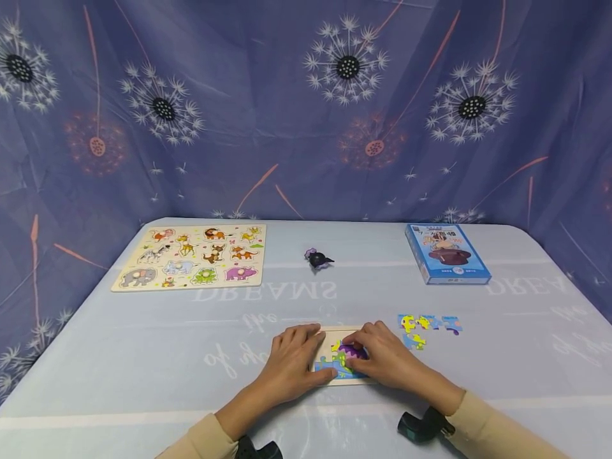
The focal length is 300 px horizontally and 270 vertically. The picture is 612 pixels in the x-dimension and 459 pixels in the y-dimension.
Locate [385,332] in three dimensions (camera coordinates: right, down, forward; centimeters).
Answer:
(12.5, 18.0, 46.0)

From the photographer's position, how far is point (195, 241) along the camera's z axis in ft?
2.368

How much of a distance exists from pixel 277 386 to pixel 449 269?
1.399 feet

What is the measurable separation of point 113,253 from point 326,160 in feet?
1.748

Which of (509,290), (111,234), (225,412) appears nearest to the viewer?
(225,412)

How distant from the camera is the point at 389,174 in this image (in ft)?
2.271

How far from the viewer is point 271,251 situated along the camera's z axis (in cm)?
69.6

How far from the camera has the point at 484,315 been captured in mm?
556

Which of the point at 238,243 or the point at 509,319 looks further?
the point at 238,243

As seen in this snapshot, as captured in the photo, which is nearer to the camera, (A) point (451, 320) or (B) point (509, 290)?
(A) point (451, 320)

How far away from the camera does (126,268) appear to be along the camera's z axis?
644 millimetres

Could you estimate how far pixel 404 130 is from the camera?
0.611 m

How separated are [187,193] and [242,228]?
6.72 inches

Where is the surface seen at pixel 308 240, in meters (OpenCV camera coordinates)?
(0.007, 0.030, 0.736)

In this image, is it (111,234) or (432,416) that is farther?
(111,234)

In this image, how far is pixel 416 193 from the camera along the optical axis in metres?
0.740

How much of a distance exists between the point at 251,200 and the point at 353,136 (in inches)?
12.11

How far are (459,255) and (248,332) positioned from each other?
47.7 centimetres

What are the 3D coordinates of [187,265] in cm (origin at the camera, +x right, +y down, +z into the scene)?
(-25.9, 8.8, 65.4)

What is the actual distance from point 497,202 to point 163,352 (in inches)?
33.25

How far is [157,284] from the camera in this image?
0.611 m

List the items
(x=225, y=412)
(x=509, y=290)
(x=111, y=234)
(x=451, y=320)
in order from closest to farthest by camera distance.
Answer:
1. (x=225, y=412)
2. (x=451, y=320)
3. (x=509, y=290)
4. (x=111, y=234)

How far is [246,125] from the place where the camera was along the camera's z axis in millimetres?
594
